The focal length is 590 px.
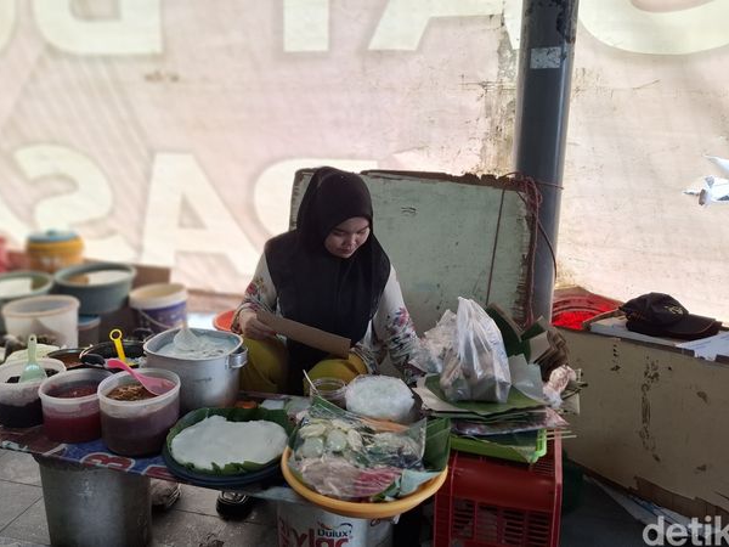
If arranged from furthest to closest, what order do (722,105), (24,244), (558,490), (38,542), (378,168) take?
(24,244) > (378,168) > (722,105) > (38,542) > (558,490)

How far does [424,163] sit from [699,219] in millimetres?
1259

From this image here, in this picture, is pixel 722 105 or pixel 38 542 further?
pixel 722 105

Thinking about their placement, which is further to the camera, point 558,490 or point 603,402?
point 603,402

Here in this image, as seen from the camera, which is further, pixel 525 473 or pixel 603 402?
pixel 603 402

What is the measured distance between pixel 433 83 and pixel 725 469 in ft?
6.77

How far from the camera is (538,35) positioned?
100 inches

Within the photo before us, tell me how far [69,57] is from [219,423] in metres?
3.07

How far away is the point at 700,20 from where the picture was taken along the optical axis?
255 cm

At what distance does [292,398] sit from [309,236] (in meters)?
0.66

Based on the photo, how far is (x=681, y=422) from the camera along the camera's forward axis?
2.41 metres

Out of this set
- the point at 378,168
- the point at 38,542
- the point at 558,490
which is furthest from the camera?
the point at 378,168

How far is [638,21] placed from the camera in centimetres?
262

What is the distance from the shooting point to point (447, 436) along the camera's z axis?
1641 mm

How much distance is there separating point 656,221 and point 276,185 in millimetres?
2022

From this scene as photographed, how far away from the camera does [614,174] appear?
278 cm

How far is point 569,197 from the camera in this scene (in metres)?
2.87

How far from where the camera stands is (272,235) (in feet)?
12.1

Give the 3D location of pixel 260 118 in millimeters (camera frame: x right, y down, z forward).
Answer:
(-614, -912, 3467)

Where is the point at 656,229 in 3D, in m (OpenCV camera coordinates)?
(1.31, -0.20, 2.78)

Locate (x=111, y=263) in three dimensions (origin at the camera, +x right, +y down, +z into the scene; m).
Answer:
(-1.78, -0.07, 4.06)

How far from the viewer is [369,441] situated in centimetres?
168

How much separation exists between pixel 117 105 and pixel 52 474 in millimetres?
2595
